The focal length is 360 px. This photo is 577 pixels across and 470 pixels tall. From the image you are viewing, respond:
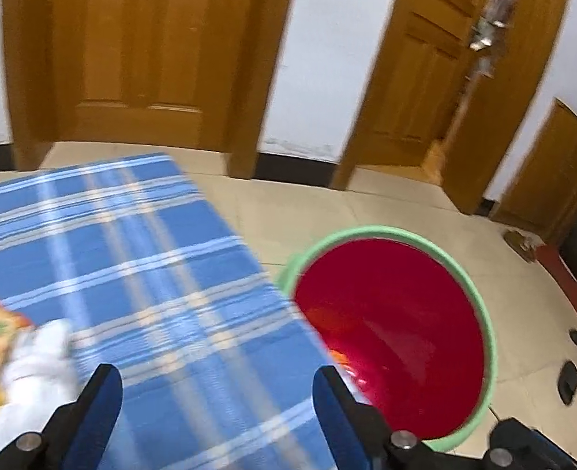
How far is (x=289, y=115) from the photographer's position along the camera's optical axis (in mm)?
1305

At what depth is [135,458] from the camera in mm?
146

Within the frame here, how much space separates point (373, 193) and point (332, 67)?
0.664 m

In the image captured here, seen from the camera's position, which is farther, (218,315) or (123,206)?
(123,206)

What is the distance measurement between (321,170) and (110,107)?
3.052 ft

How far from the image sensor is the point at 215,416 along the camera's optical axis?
18.1 centimetres

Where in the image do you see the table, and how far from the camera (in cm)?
[139, 266], 25.0 cm

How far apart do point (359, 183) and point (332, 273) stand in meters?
1.376

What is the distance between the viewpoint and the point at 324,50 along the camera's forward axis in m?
1.153

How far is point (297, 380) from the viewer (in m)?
0.217

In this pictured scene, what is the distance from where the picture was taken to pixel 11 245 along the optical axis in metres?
0.223

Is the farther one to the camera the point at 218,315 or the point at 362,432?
the point at 218,315

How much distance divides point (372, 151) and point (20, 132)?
165.9cm

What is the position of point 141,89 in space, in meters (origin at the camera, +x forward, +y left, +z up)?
(1.293, 0.576, 0.618)

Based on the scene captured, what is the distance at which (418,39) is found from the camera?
4.807ft

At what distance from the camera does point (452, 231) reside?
1673mm

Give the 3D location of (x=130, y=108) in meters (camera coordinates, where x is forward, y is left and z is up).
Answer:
(1.327, 0.639, 0.552)

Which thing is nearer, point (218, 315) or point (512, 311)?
point (218, 315)
